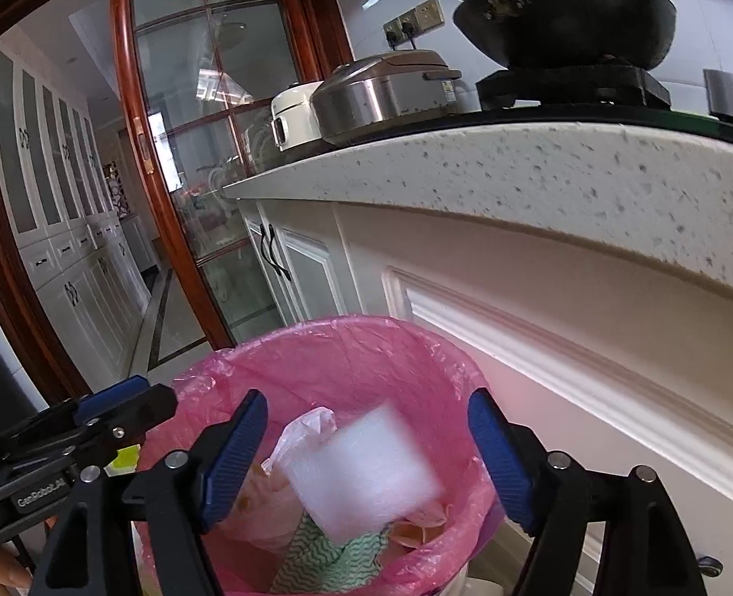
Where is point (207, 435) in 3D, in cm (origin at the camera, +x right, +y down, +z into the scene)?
(-4.8, 4.1, 8.3)

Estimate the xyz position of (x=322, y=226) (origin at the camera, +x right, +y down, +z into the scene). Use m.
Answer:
(-0.053, -0.086, 0.383)

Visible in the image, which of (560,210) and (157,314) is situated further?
(157,314)

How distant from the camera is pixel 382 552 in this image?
186mm

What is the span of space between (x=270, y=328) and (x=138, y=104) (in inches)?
41.91

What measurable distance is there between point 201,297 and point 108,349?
3.550 ft

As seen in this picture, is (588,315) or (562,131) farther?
(588,315)

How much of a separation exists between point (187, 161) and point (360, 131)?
2.449 ft

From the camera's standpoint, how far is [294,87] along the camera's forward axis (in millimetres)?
793

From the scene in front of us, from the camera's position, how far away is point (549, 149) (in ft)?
0.29

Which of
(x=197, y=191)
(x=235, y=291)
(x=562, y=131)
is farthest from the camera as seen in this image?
(x=235, y=291)

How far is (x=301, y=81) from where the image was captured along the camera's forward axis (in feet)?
3.50

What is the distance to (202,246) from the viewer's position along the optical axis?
3.635 ft

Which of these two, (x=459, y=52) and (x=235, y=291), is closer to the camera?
(x=459, y=52)

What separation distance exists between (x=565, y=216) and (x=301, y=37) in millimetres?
1373

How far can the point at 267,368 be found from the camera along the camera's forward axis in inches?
10.74

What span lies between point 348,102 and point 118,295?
243.5cm

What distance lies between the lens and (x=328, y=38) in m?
0.98

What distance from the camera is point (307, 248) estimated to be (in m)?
0.50

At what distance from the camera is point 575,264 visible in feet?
0.40

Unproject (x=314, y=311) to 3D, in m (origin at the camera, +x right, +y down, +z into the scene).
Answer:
(-0.100, 0.025, 0.625)

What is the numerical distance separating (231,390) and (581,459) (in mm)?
269

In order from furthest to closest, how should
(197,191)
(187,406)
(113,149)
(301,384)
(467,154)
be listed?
(113,149)
(197,191)
(301,384)
(187,406)
(467,154)
